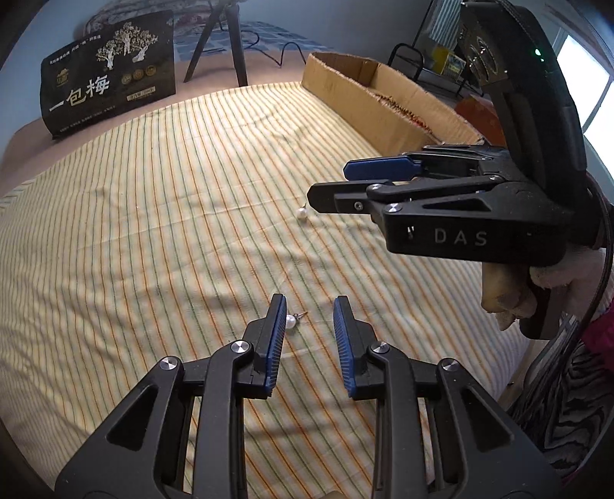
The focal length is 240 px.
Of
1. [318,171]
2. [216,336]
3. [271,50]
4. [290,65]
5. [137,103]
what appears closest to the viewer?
[216,336]

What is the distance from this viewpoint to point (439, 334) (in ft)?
0.508

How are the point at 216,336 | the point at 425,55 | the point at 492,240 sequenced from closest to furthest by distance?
the point at 492,240
the point at 216,336
the point at 425,55

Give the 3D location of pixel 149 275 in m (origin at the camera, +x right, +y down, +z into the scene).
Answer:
(-0.107, 0.022, 0.133)

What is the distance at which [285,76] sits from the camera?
353mm

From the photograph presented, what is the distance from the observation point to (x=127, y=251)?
13.7cm

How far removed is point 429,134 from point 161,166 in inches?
10.09

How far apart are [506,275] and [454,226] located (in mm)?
44

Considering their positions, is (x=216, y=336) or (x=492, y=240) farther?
(x=216, y=336)

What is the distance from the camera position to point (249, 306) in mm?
140

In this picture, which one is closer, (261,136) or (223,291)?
(223,291)

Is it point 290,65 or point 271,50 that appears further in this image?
point 271,50

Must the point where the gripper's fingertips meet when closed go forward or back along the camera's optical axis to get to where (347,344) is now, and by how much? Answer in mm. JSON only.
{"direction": "back", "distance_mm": 52}

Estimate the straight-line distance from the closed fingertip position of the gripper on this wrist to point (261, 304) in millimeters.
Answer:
31

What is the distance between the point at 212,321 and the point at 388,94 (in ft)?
1.477

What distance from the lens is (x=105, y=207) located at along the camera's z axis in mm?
149

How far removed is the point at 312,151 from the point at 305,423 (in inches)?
9.18

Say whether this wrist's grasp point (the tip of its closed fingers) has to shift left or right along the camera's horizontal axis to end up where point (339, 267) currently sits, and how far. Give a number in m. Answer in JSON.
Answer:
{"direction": "right", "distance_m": 0.023}

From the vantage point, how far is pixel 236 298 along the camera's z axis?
14.1cm

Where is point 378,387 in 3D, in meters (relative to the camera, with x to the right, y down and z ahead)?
(0.022, 0.045, 0.061)

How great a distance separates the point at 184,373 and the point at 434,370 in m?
0.085

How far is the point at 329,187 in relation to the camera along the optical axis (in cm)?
13.1

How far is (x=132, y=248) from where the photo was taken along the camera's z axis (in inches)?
5.49

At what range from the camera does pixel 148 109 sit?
0.241 m

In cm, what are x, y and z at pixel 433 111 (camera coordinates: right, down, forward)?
(20.8, -21.7, 30.8)

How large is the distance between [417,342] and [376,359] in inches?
4.03

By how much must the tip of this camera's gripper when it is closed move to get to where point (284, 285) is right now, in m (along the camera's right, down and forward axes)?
(-0.014, -0.007, 0.022)
